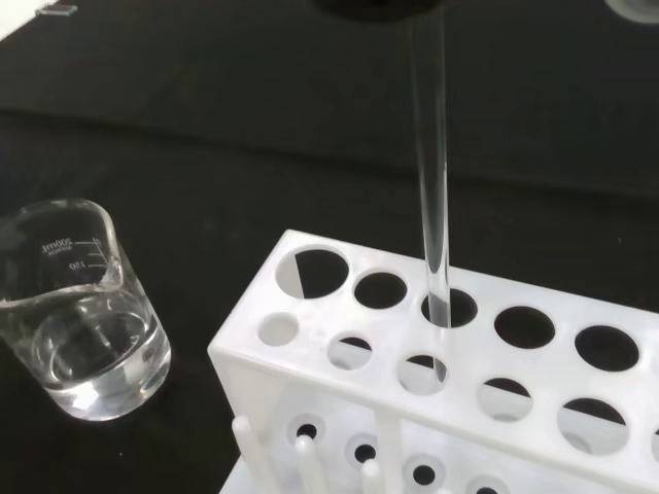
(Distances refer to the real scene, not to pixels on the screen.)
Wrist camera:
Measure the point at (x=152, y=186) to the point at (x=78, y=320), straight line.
approx 184 millimeters
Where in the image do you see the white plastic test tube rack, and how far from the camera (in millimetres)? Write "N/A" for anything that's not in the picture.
(x=432, y=395), 220 millimeters
